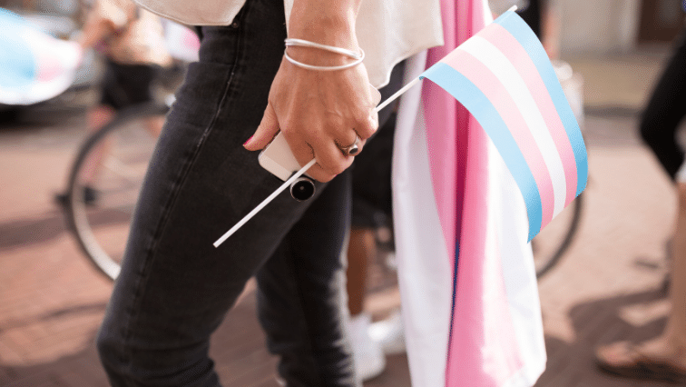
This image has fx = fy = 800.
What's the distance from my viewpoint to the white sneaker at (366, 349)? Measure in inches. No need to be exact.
Around 48in.
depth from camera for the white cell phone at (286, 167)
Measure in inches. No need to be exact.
Around 26in.
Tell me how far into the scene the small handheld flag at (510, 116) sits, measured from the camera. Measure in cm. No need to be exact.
Around 71cm.
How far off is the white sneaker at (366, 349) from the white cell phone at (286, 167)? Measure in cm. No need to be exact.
Around 61cm.
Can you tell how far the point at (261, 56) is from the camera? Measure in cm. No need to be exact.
Around 68cm.
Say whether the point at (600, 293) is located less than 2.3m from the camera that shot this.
Yes.
